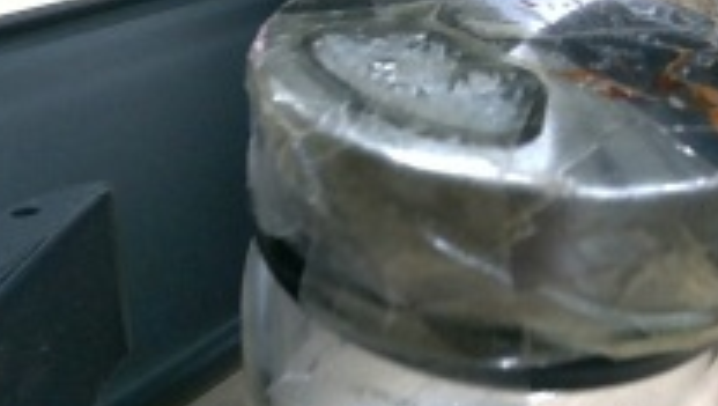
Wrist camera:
> What's the z-distance of point <116, 161> from the camera? Answer in a sentence.
It's 25.5 cm away.
> What's the z-distance of point <178, 196> from the camera? Answer in a sentence.
It's 24.1 cm away.
> What's the z-distance of point <81, 258> from the camera? Answer in a sentence.
It's 8.5 cm away.
> What's the z-distance of point <185, 282> from the camera? Answer in a sentence.
It's 21.0 cm away.
> What's the z-distance of point <43, 261> from the camera? Answer in a sentence.
It's 7.8 cm away.
